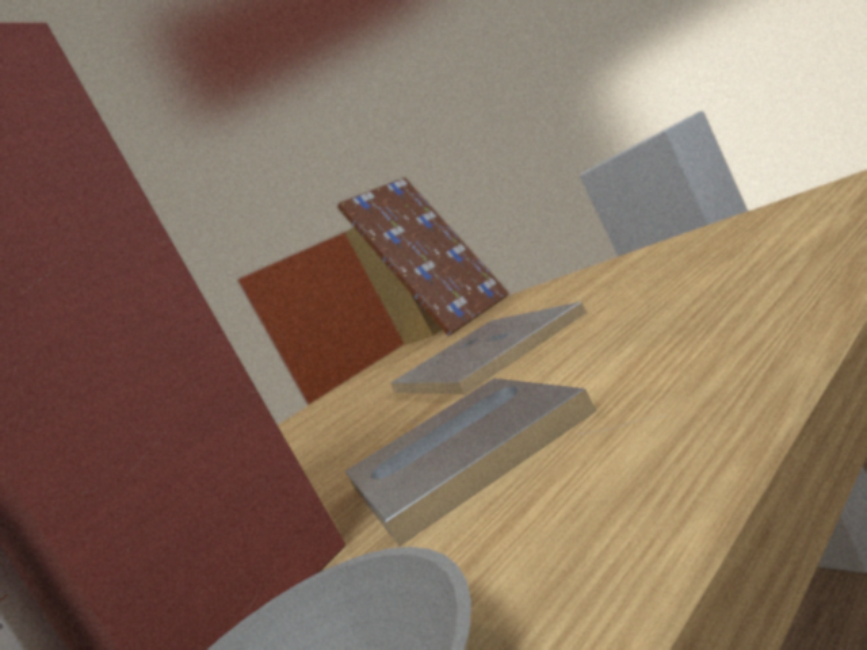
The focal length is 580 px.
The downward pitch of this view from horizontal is 6°.
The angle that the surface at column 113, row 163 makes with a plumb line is 0°.
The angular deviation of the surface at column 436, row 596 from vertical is 43°.
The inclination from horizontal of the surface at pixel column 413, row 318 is 90°.
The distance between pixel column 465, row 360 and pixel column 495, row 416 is 14.4 cm.
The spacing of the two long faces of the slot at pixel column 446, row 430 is 2.3 cm.
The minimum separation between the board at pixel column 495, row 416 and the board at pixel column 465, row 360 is 4.2 cm.
